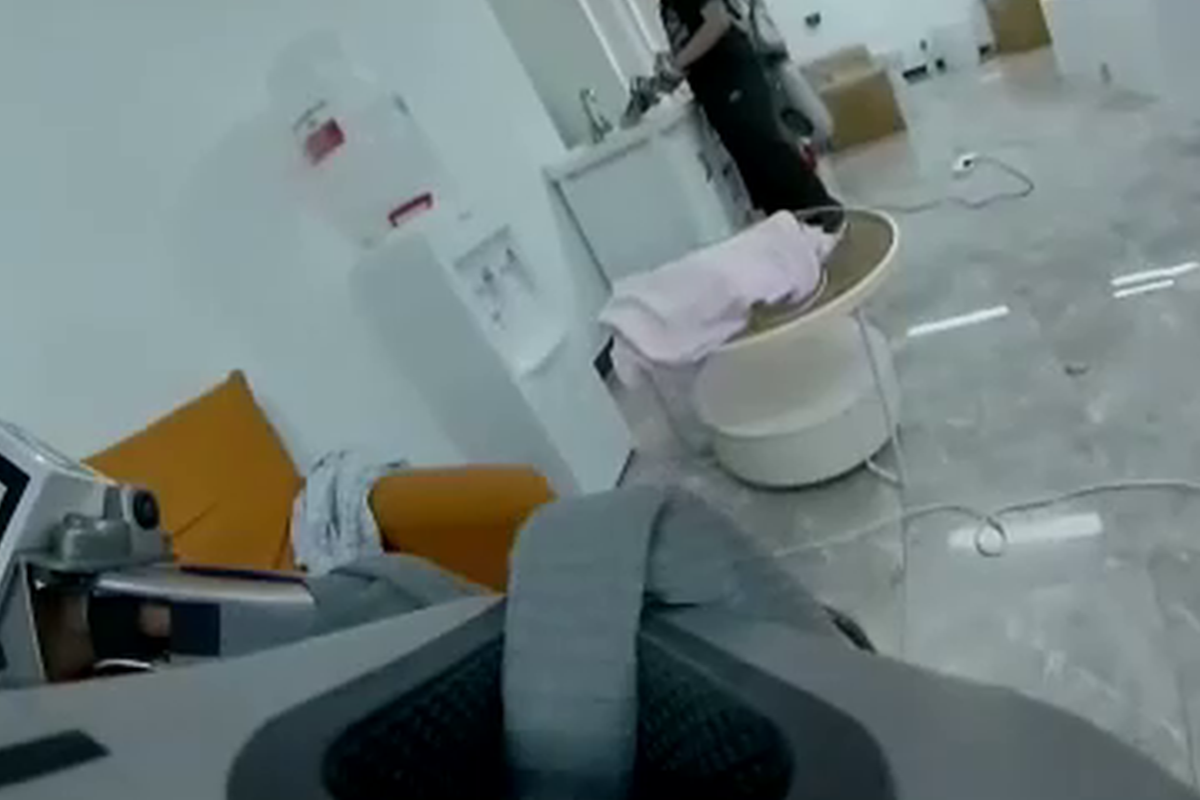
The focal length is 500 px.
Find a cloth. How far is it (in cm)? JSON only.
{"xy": [688, 308], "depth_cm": 81.8}
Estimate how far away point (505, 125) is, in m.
1.739
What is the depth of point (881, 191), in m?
2.264
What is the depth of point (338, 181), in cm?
100.9
